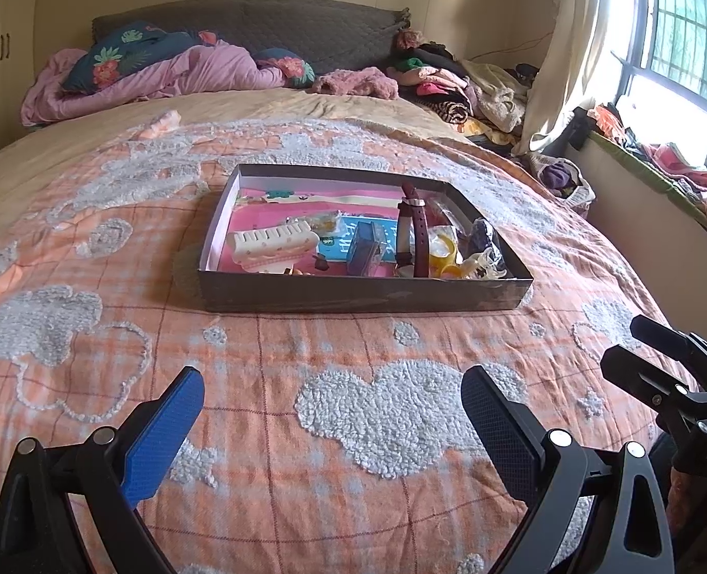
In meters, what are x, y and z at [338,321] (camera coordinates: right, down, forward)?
(-0.012, 0.027, 0.247)

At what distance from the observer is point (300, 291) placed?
0.232 meters

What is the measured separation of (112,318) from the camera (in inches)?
7.74

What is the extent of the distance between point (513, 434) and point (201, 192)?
40.9cm

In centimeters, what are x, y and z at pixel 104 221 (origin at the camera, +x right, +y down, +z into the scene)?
(-28.7, -7.6, 27.9)

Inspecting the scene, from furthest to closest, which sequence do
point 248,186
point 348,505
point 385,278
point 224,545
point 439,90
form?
point 439,90 → point 248,186 → point 385,278 → point 348,505 → point 224,545

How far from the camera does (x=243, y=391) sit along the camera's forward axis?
0.188 meters

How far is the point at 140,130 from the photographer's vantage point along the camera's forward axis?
54.2 cm

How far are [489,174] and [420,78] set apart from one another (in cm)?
113.4

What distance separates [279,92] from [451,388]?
1377 mm

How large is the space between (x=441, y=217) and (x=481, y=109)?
1.564 meters

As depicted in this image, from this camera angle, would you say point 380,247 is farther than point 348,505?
Yes

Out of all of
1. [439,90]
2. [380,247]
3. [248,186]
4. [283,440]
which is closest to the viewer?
[283,440]

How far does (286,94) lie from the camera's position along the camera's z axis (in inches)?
44.50

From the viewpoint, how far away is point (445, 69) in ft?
4.601

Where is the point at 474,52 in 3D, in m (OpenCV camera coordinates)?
(0.948, -1.749, 1.771)

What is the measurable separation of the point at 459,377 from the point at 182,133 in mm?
716

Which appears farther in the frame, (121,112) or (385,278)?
(121,112)

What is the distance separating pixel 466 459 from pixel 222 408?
0.162 metres

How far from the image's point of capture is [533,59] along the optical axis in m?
1.473

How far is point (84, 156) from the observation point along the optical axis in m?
0.448

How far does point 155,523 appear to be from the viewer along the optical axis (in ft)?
0.366

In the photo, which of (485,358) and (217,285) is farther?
(485,358)
